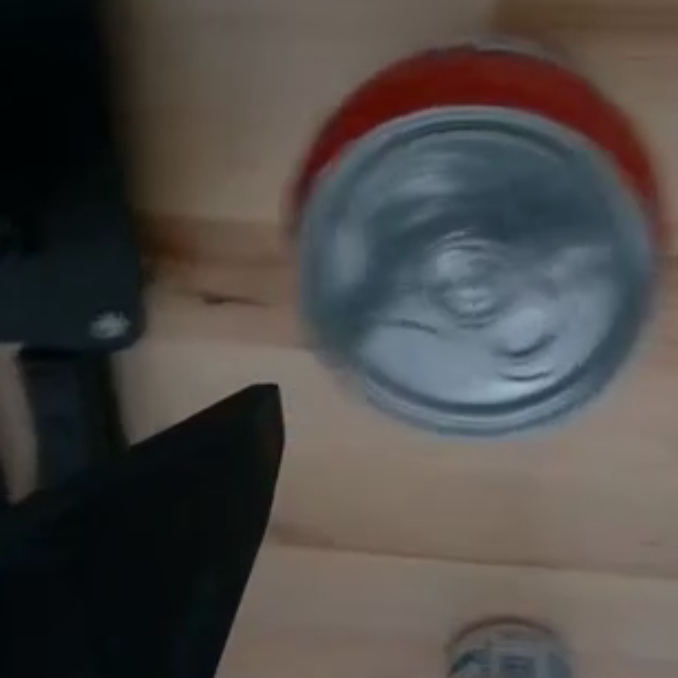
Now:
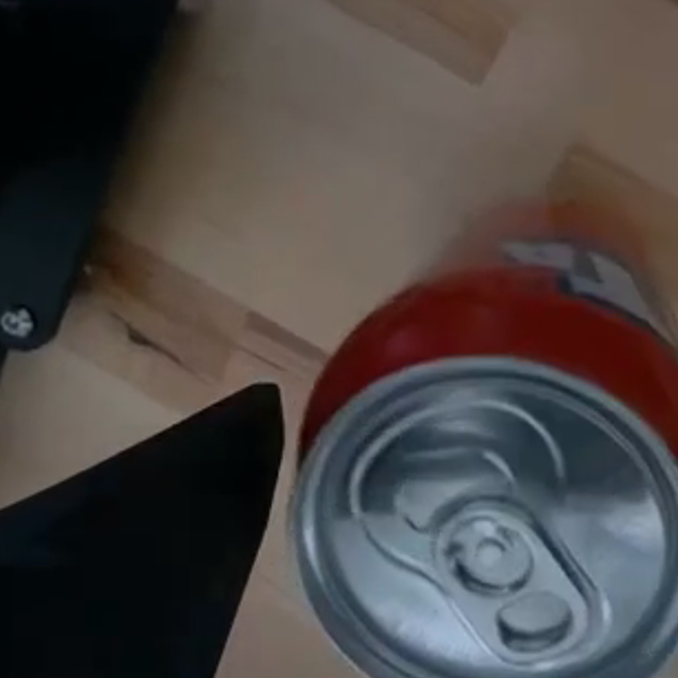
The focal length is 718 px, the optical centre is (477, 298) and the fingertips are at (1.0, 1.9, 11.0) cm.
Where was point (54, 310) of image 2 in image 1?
[133, 301]
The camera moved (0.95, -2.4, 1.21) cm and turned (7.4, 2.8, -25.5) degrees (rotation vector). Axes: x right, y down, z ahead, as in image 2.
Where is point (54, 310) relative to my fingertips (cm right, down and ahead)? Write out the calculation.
Match in image 1: (133, 301)
Lens distortion: small
Without the rotation = (133, 301) rotated by (-7.4, -2.8, 25.5) degrees = (104, 233)
Parallax in y = 233 − 310 = -77 px
Pixels from centre = 233 − 298 = -65 px
Depth = (focal length × move down − pixels from centre × move ahead) / parallax = (718 × (-2.4) − (-65) × 1.21) / (-77) = (-1723.2 − (-78.65)) / (-77) = -1644.55 / (-77) = 21.4 cm
Right of the camera ≈ -12.8 cm
Down from the camera ≈ 0.4 cm
From the fingertips = (right, down, depth) − fingertips = (-12.8, 0.4, 21.4) − (1.0, 1.9, 11.0) = (-13.8, -1.5, 10.4) cm
Between the fingers? no
